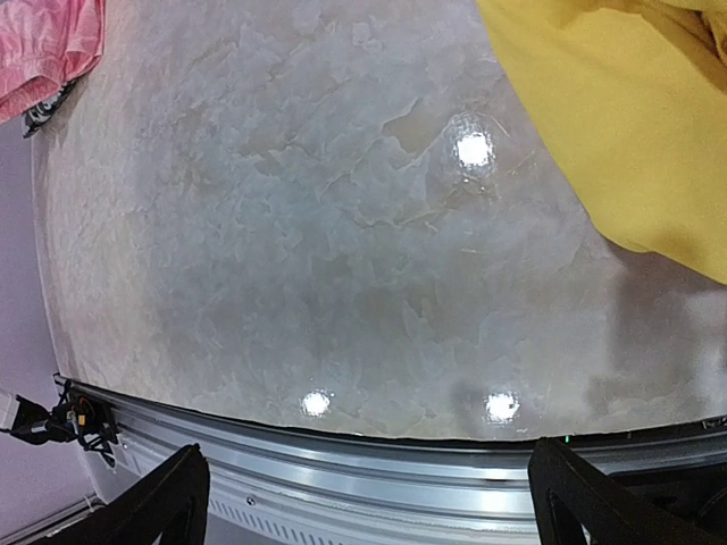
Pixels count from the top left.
the spot at (94,318) z-depth ... 44.7cm.
estimated depth of the spot at (568,460) ... 7.6cm.
closer: the spot at (674,420) or the spot at (152,26) ... The spot at (674,420).
viewer distance to the spot at (214,443) ... 34.3cm.
estimated depth of the spot at (276,228) ... 26.8cm.
the spot at (434,251) depth (from camera) ... 21.8cm.
estimated 3D distance, the spot at (434,251) to the spot at (94,318) ... 48.1cm.
